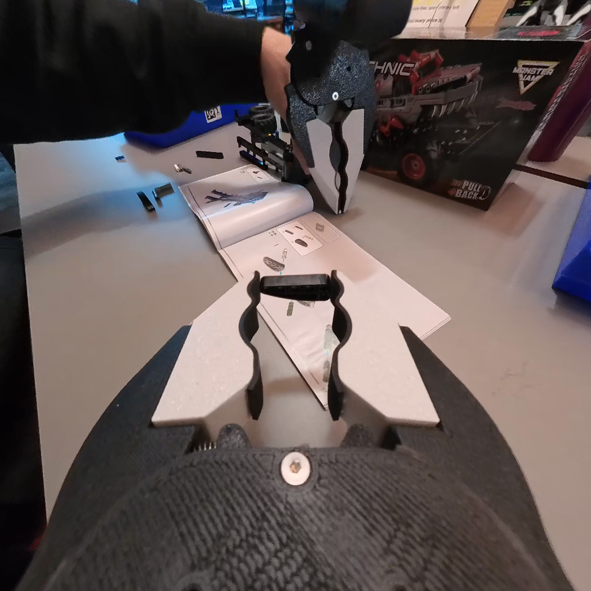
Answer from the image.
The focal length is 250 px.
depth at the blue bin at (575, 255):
7 in.
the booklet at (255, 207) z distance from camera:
11 in.
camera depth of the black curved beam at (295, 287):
5 in.
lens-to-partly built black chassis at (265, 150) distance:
15 in.
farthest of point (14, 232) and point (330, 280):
Point (14, 232).
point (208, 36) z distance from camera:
9 in.
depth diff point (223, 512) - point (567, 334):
-6 in.
